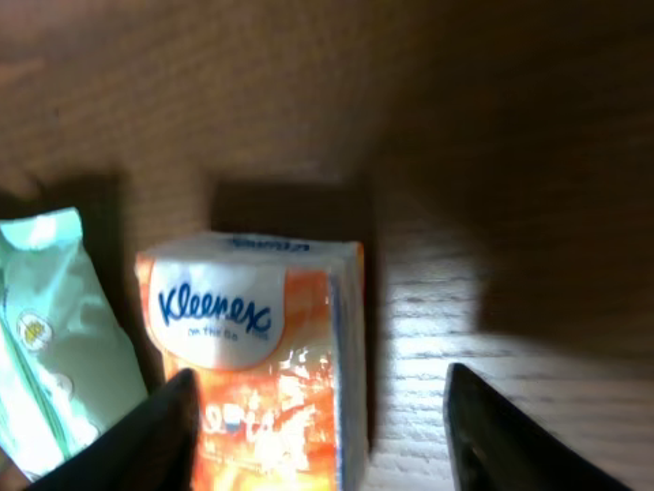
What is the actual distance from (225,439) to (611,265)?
96 millimetres

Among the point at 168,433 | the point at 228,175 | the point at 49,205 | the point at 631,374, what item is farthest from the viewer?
the point at 49,205

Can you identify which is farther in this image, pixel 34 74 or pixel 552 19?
pixel 34 74

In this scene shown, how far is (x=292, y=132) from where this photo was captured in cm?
11.4

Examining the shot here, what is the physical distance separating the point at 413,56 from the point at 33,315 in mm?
125

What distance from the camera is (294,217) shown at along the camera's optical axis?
0.120 meters

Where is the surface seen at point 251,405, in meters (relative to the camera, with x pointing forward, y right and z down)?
(0.102, -0.018, 0.037)

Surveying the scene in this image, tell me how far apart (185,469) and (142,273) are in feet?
0.150

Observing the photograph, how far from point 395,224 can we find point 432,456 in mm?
67

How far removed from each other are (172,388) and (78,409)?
0.253 feet

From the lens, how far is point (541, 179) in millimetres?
95

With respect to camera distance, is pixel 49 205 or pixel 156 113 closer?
pixel 156 113

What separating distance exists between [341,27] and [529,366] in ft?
0.300

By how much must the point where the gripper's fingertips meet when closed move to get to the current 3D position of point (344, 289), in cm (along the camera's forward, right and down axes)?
(0.1, 0.6, -2.5)

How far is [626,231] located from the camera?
9.2 cm

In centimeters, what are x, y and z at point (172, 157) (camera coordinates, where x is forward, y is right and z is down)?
(13.0, -4.6, -2.6)

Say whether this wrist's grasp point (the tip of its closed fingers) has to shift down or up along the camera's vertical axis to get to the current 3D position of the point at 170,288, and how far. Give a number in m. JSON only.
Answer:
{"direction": "up", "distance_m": 0.024}

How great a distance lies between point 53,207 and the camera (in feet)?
0.513

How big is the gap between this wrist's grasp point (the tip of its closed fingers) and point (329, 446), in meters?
0.014

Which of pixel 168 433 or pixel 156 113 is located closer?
pixel 168 433

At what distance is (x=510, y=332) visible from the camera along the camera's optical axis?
0.349 feet

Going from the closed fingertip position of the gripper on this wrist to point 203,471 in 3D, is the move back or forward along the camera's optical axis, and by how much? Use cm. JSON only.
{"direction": "forward", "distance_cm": 1.9}

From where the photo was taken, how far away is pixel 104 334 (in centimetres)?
14.5

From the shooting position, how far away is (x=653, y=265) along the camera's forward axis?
0.091 meters

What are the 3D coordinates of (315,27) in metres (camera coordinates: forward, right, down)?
(0.104, -0.003, -0.051)

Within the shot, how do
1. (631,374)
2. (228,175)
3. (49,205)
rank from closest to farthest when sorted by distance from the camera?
(631,374) < (228,175) < (49,205)

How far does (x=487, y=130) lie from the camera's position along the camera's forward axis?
0.316ft
